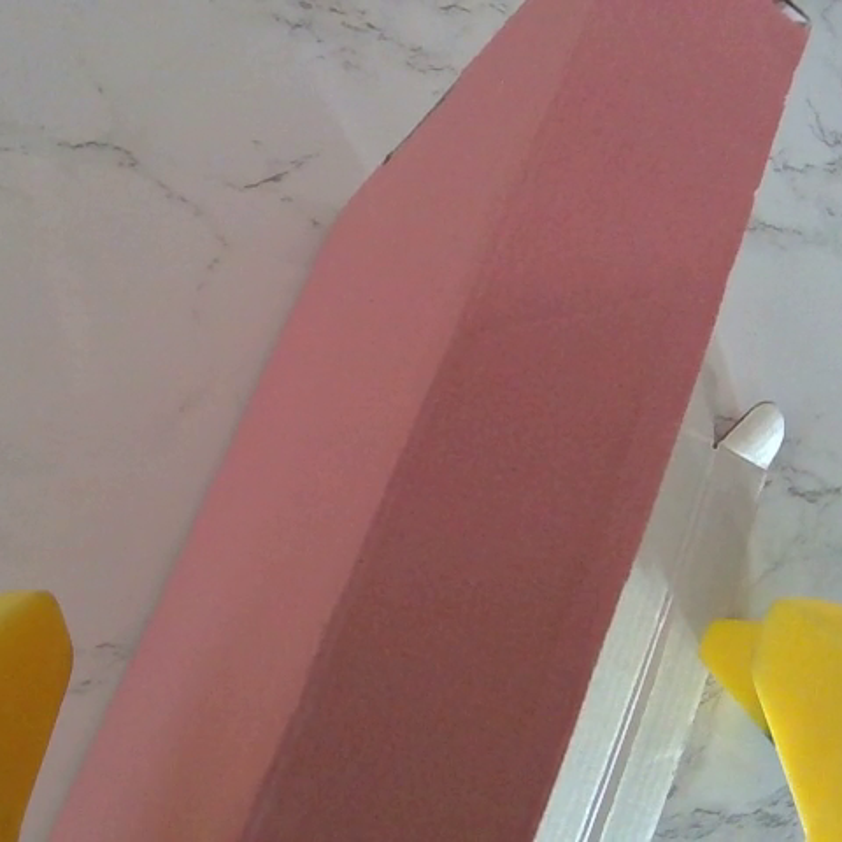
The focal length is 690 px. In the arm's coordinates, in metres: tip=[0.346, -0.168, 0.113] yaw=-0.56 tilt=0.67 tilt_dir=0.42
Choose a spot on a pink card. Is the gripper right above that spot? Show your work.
Pink card: pixel (362, 665)
Going straight down, the gripper lands at: (411, 632)
Gap right in the picture ≈ -0.018 m
Gap up in the picture ≈ 0.005 m (measured in the arm's xy plane; from this camera angle, the point appears below the landing spot)
Picture right, in the arm's axes = (cos(yaw), sin(yaw)) = (cos(-0.56), sin(-0.56)) = (0.847, -0.531)
Picture up, in the arm's axes = (-sin(yaw), cos(yaw)) = (0.531, 0.847)
Move = gap right × picture right + gap up × picture up = -0.018 × (0.847, -0.531) + 0.005 × (0.531, 0.847) = (-0.013, 0.014) m
Target = tip + move = (0.346, -0.168) + (-0.013, 0.014) = (0.333, -0.154) m
Distance to move = √((-0.013)² + 0.014²) = 0.019 m
Lined up (within 0.02 m)? 0.019 < 0.02, so yes
